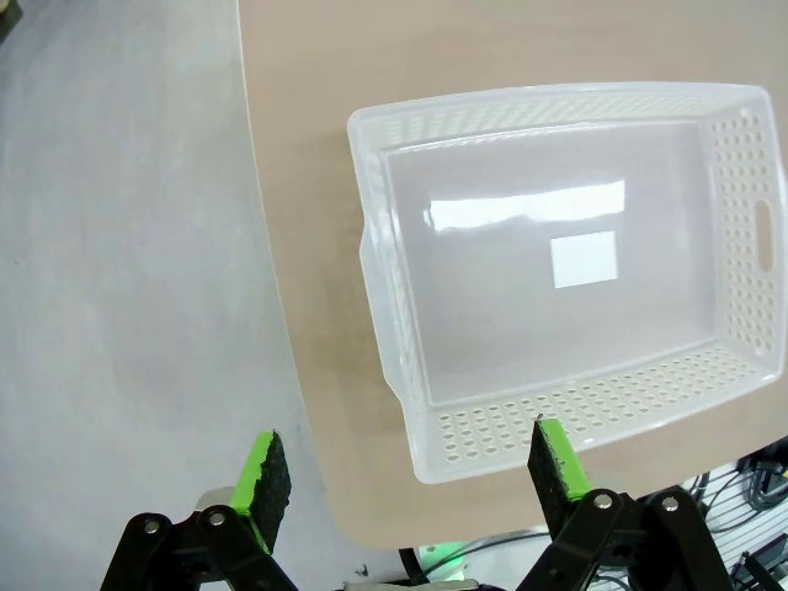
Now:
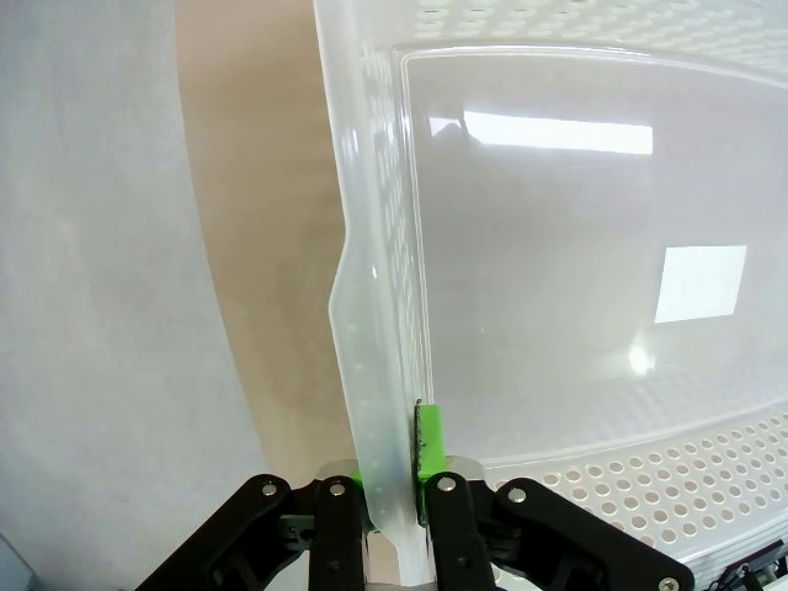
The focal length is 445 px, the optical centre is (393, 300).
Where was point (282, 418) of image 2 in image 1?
[319, 380]
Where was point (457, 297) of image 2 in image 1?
[422, 287]
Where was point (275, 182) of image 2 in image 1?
[315, 228]
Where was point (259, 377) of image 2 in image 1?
[305, 350]
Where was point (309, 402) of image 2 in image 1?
[337, 366]
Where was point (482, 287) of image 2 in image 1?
[436, 280]
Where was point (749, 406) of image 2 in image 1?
[654, 356]
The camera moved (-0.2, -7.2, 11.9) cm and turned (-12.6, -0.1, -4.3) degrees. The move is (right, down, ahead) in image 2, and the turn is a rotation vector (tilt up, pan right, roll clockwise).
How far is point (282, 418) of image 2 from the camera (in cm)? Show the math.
In image 1: (319, 380)
Lens distortion: small
Without the rotation = (319, 380) rotated by (12.6, 0.1, 4.3) degrees = (319, 276)
Disparity in y = 276 - 418 = -142 px
Pixels from centre = 276 - 300 = -24 px
Depth = (focal length * move down - pixels from centre * move ahead) / disparity = (445 * (-7.2) - (-24) * 11.9) / (-142) = (-3204 - (-285.6)) / (-142) = -2918.4 / (-142) = 20.6 cm
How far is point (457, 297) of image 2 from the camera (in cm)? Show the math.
In image 1: (422, 287)
Lens distortion: small
Without the rotation = (422, 287) rotated by (12.6, 0.1, 4.3) degrees = (428, 189)
Disparity in y = 189 - 297 = -108 px
Pixels from centre = 189 - 300 = -111 px
Depth = (focal length * move down - pixels from centre * move ahead) / disparity = (445 * (-7.2) - (-111) * 11.9) / (-108) = (-3204 - (-1320.9)) / (-108) = -1883.1 / (-108) = 17.4 cm
